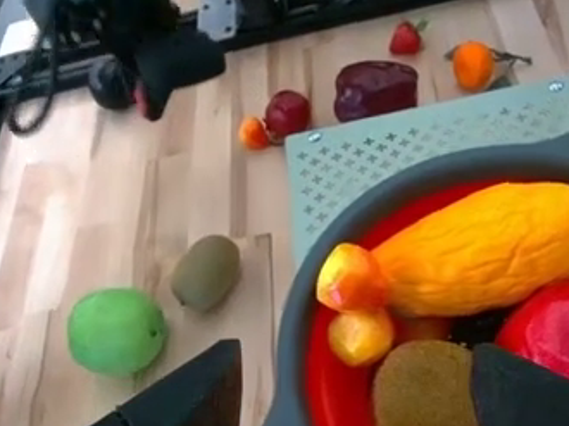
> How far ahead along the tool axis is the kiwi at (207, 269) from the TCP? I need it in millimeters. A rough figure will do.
363 mm.
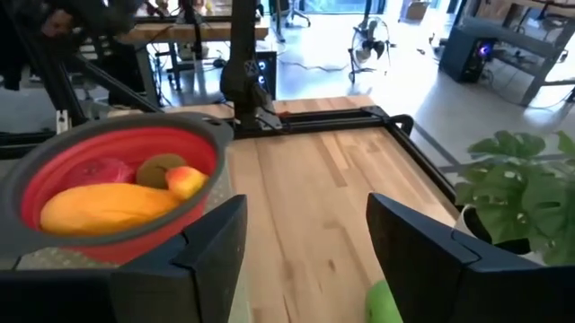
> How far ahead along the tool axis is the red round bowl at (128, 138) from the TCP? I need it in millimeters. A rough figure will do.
255 mm.
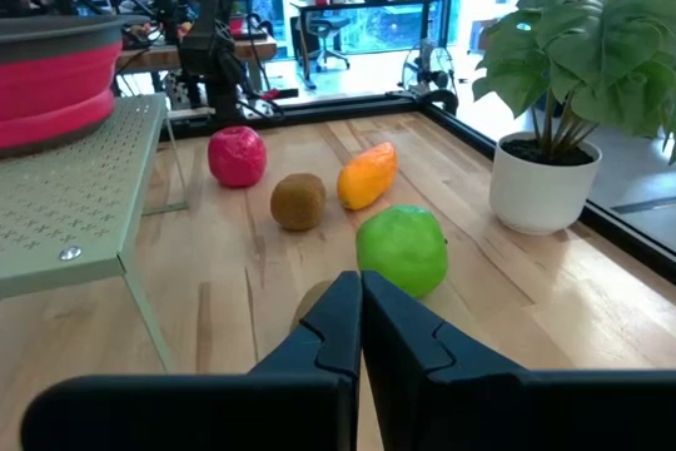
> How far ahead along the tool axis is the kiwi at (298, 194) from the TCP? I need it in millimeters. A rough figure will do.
309 mm.
